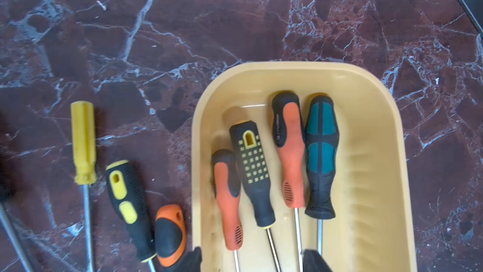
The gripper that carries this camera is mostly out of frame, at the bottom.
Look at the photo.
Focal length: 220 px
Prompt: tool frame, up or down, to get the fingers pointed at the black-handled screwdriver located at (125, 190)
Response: down

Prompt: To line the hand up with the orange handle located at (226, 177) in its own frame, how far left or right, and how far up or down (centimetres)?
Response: left 2.0 cm; down 3.0 cm

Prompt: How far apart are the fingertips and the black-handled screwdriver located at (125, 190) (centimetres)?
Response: approximately 13.9 cm

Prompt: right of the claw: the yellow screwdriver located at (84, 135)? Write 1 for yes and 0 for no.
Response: 0

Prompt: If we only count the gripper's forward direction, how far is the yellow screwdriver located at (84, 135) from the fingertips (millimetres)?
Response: approximately 111 mm

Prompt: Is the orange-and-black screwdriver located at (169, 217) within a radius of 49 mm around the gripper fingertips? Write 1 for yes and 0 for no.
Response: 0

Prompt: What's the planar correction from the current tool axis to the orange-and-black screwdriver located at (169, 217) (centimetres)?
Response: left 6.9 cm; down 5.6 cm

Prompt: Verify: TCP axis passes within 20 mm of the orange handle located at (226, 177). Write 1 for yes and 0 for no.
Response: 0

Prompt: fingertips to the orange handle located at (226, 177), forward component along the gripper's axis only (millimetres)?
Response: approximately 96 mm

